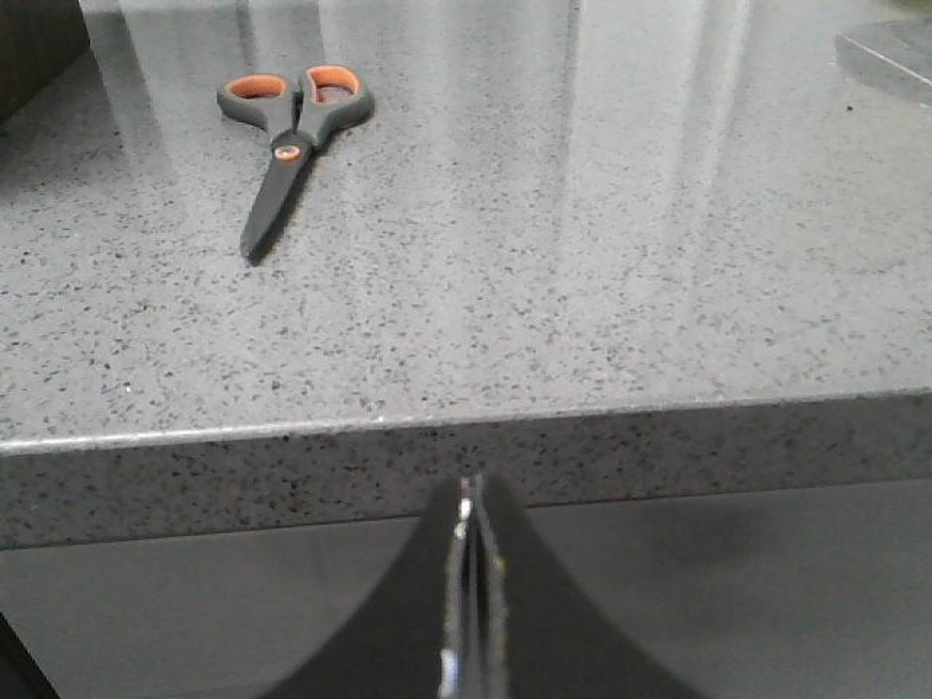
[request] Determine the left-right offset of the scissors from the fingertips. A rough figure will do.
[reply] Left 86 mm
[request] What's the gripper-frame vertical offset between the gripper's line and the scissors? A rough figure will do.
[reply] Up 48 mm
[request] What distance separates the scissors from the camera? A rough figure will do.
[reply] 371 mm
